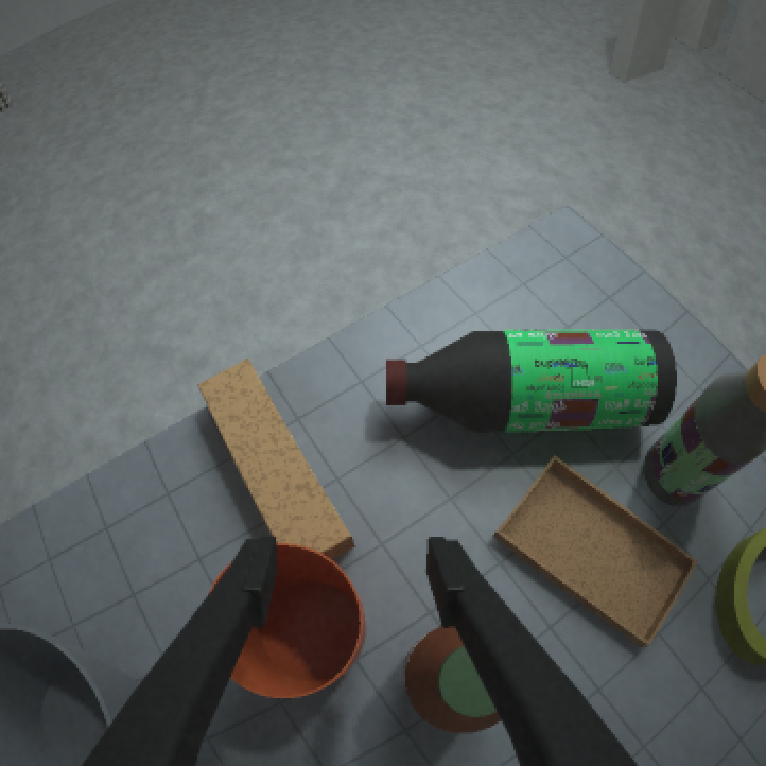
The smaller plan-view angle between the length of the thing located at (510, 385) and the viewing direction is 87°.
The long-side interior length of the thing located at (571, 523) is 0.12 metres.
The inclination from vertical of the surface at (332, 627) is 90°.
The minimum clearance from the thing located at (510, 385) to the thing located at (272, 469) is 0.06 metres.
